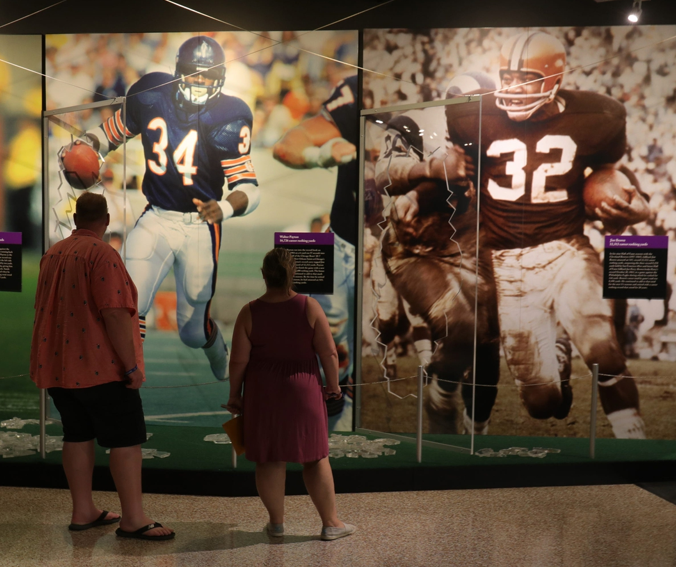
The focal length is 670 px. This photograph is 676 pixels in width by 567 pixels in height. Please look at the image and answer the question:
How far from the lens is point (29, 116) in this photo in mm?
5680

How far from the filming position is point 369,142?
17.0ft

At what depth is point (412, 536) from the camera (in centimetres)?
351

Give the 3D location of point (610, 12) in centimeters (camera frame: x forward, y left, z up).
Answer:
(541, -221, 220)

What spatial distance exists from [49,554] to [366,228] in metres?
3.13

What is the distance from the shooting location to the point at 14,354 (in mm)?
5720

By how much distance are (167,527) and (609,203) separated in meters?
4.15

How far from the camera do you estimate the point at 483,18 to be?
548 cm

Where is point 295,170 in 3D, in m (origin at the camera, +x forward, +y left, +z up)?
(5.44, 0.35, 0.92)

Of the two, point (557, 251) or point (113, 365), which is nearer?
point (113, 365)

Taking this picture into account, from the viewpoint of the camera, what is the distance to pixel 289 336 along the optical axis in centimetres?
325

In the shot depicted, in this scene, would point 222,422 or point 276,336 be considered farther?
point 222,422

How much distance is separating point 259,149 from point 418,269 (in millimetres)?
1654

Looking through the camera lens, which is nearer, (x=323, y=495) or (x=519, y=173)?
(x=323, y=495)

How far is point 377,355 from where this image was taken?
17.0 feet

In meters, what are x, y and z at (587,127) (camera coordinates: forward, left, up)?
(5.43, -2.04, 1.28)

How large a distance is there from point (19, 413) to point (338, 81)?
12.5ft

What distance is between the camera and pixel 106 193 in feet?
17.6

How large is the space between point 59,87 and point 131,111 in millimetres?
721

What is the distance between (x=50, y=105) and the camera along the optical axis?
18.5 feet

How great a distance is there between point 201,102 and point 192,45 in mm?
516
